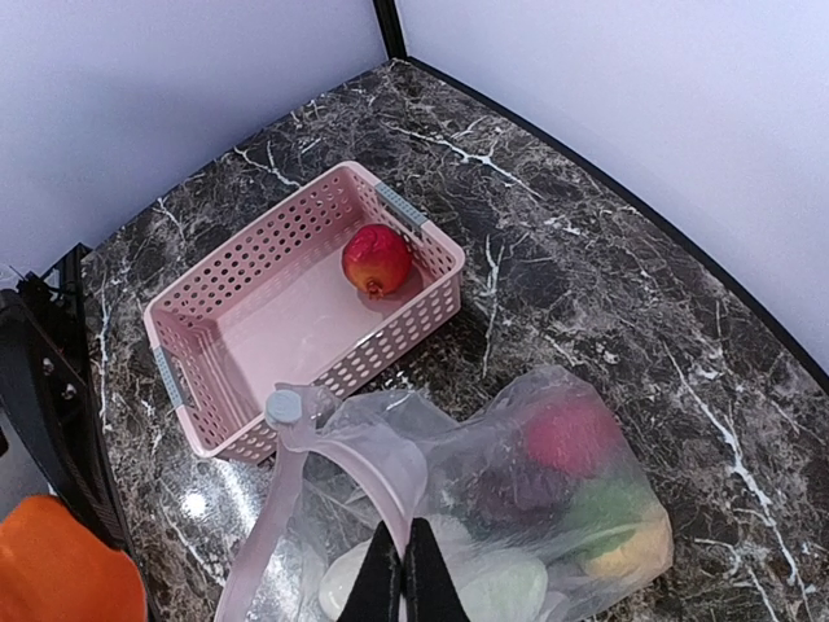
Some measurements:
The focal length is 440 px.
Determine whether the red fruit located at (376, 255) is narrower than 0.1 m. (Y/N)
Y
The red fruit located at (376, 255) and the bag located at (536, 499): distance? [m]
0.265 m
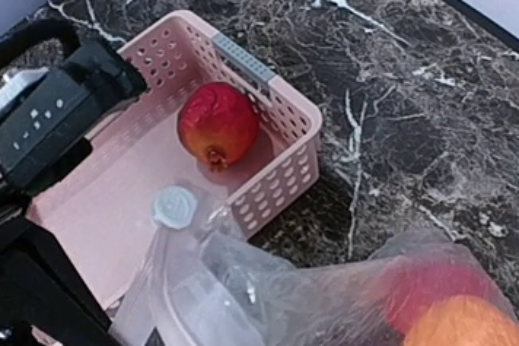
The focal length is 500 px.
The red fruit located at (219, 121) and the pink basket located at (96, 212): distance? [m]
0.155 m
